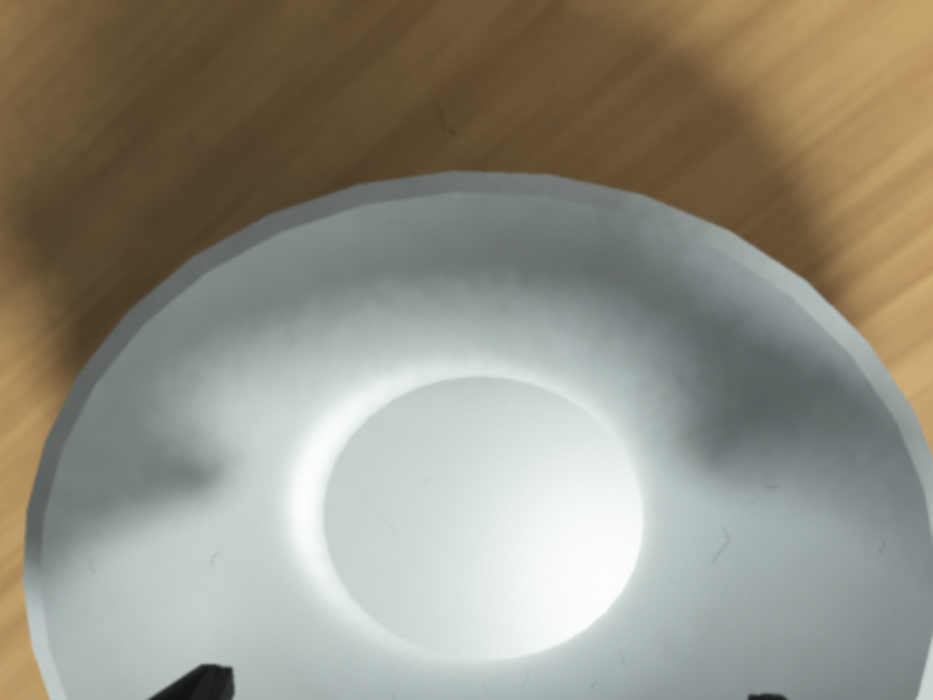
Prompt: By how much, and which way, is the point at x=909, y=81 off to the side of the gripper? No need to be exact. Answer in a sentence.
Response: It comes to 7 cm right.

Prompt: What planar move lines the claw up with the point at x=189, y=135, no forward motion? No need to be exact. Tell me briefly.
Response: About 6 cm left and 8 cm up.

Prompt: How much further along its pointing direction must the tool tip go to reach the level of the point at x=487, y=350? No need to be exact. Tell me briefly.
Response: Roughly 4 cm ahead of the tips.

